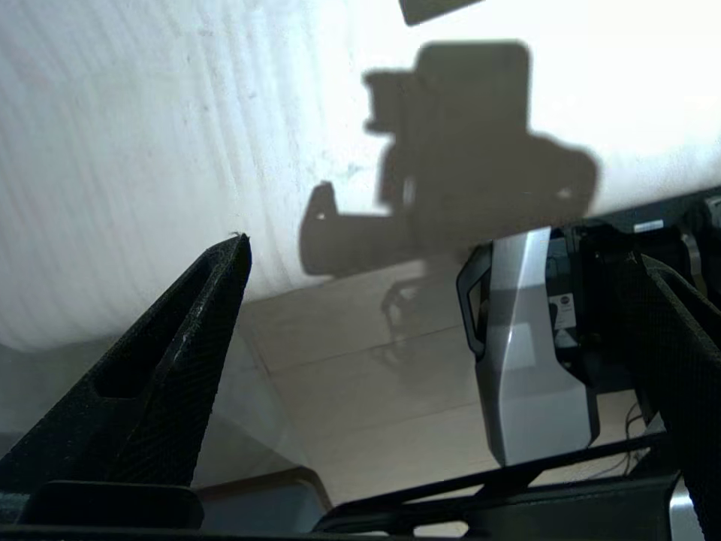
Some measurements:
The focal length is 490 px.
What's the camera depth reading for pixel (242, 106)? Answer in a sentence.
Relative to the camera, pixel (242, 106) sits at a depth of 0.228 m.
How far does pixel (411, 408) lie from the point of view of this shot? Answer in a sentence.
By my estimate, pixel (411, 408) is 1.210 m from the camera.
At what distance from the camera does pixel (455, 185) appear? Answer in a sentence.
The camera's distance to pixel (455, 185) comes out to 0.222 m.
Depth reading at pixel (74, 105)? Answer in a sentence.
Pixel (74, 105) appears at a camera distance of 0.240 m.
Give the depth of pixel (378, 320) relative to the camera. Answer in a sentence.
The distance between the lens and pixel (378, 320) is 1.112 m.
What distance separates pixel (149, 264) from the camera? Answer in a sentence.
From the lens, pixel (149, 264) is about 0.264 m away.
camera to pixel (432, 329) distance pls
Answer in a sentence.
Measured from the camera, pixel (432, 329) is 1.119 m away.
